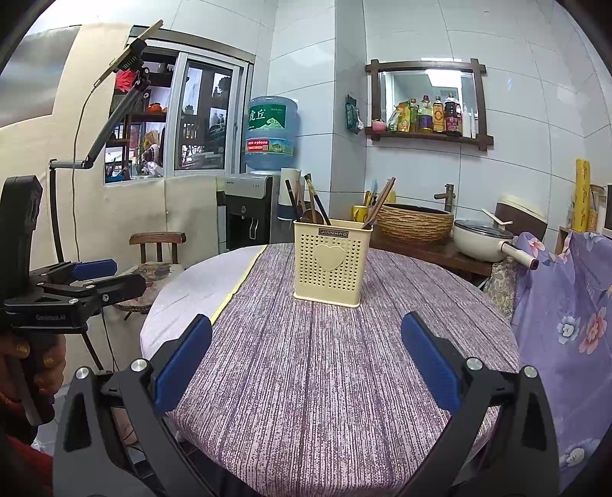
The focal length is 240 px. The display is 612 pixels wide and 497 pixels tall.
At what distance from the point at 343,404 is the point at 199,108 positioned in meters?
1.361

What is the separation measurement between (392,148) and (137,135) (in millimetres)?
1430

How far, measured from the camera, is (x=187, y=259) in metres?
1.089

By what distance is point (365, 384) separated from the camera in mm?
248

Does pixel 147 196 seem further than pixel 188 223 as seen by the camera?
No

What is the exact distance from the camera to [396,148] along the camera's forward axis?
4.052 feet

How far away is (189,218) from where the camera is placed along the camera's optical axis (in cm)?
106.2

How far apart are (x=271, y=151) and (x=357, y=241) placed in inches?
32.08

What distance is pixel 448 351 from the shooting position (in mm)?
73

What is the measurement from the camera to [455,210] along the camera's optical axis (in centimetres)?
109.8

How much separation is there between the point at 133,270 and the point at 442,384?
1007mm

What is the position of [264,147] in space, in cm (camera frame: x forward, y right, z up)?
(102.3, -19.2, 47.2)

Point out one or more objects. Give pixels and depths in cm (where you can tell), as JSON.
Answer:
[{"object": "cream perforated utensil holder", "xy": [331, 261], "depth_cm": 42.1}, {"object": "woven basin", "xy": [415, 223], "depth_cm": 87.7}, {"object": "round table", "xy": [344, 363], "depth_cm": 28.7}, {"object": "flowered purple cloth", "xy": [566, 306]}, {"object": "wooden spoon", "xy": [313, 216], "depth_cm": 44.1}]

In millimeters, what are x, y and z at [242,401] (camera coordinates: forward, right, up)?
(214, -70, -172)

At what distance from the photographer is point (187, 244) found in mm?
1074

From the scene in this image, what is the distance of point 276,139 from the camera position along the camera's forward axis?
1.024 meters

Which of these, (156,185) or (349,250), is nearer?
(349,250)

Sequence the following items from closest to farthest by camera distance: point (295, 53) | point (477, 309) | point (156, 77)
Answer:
1. point (477, 309)
2. point (156, 77)
3. point (295, 53)
